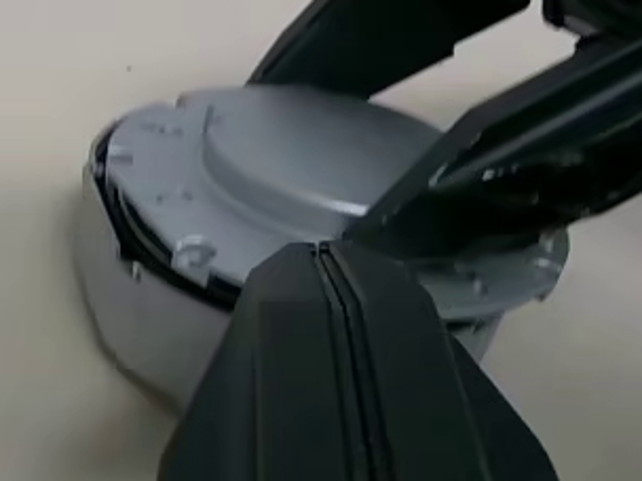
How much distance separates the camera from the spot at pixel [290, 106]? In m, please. 0.177 metres.
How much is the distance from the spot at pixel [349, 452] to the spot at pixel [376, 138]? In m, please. Straight line: 0.117 metres.
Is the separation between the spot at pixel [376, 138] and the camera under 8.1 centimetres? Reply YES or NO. NO
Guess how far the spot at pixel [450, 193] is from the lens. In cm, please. 13.1 centimetres.
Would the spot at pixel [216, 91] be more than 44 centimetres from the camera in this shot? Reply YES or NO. NO
